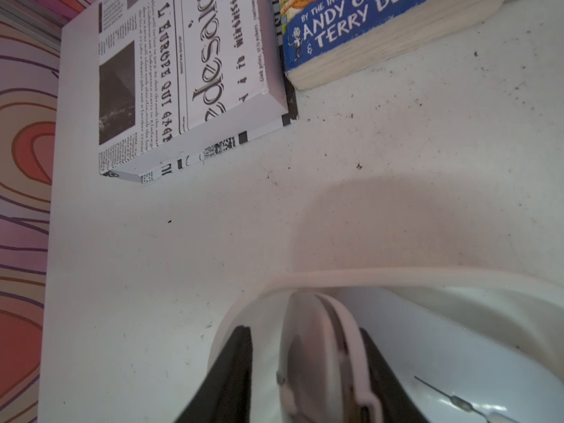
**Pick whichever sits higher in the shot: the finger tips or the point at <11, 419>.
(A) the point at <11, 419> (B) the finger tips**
B

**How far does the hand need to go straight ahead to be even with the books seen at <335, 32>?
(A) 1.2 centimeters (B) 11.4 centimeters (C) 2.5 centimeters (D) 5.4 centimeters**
B

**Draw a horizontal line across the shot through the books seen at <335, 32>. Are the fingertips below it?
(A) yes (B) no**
A

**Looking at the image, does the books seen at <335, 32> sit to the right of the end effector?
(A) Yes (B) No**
A

